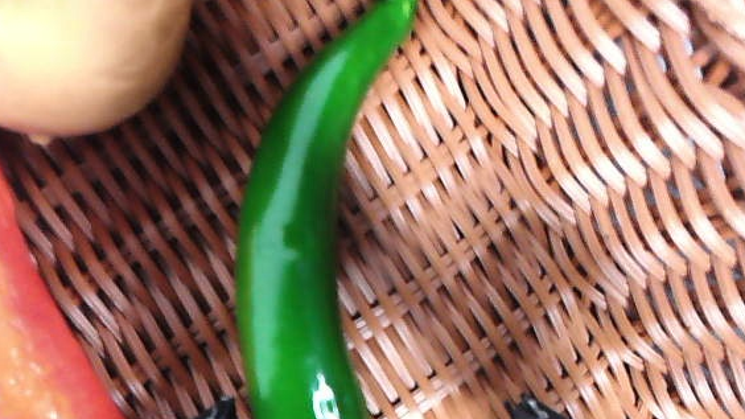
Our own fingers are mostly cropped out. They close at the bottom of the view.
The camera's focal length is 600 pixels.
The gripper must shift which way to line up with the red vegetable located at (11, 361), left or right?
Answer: left
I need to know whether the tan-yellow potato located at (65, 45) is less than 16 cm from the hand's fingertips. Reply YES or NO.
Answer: YES
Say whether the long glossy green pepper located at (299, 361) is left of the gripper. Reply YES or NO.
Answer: YES
